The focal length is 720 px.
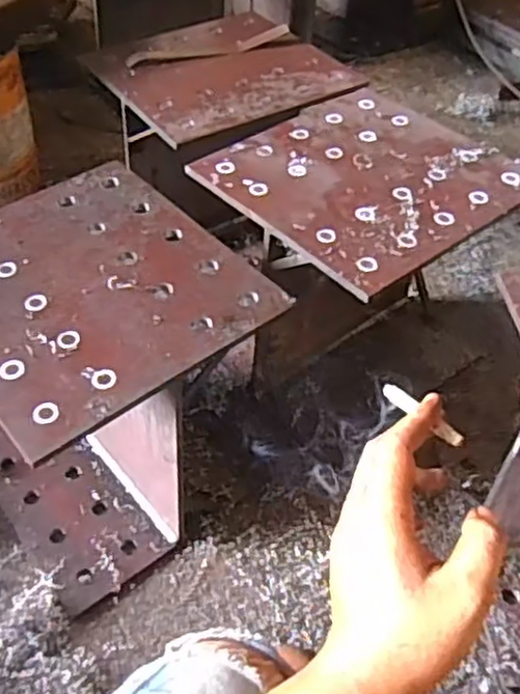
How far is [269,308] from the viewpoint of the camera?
916mm

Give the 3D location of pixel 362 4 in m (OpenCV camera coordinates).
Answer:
(0.377, -1.262, 2.627)

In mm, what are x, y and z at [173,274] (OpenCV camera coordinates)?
(-115, -97, 950)

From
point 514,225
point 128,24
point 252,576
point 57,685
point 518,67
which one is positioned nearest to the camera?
point 57,685

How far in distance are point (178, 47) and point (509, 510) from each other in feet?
3.501

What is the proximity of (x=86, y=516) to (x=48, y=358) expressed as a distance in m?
0.393

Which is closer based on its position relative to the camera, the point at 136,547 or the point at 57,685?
the point at 57,685

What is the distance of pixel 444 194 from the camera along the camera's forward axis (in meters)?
1.103

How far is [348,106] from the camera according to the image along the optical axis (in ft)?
4.204

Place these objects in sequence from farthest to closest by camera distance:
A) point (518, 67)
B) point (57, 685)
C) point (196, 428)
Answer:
point (518, 67)
point (196, 428)
point (57, 685)

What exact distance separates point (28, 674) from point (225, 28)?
4.214 ft

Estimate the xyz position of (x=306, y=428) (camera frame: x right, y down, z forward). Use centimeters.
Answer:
(8.1, 14.4, 131.5)

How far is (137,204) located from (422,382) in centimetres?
63.5

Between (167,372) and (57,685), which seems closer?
(167,372)

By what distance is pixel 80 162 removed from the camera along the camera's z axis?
218.2 cm

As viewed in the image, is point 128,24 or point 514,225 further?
point 128,24

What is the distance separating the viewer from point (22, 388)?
81.0 centimetres

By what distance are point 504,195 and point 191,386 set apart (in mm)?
593

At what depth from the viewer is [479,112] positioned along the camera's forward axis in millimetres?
2114

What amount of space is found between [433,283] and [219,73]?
637 millimetres

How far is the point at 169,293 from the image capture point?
3.031ft

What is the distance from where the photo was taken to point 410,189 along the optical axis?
3.639 ft

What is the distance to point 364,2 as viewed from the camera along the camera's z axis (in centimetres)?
262.0
